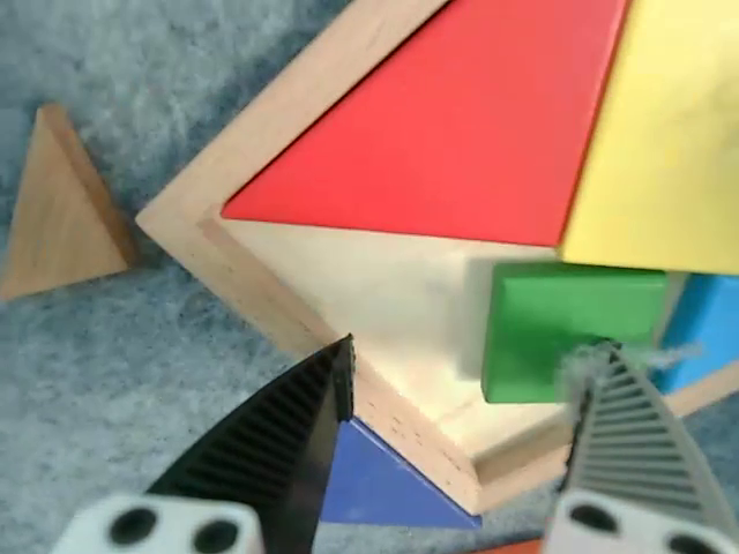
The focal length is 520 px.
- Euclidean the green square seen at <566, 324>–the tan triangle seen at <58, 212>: 10.7 centimetres
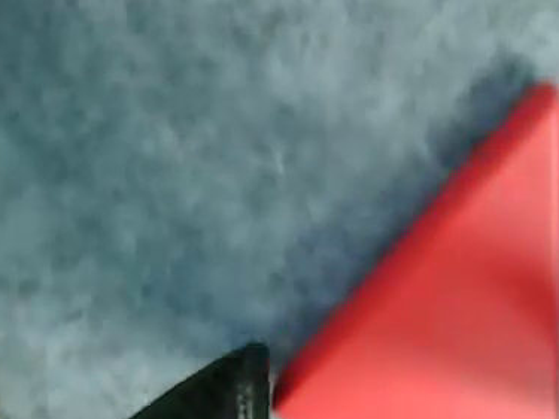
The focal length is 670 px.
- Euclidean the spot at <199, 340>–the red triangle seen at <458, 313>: 4.5 centimetres
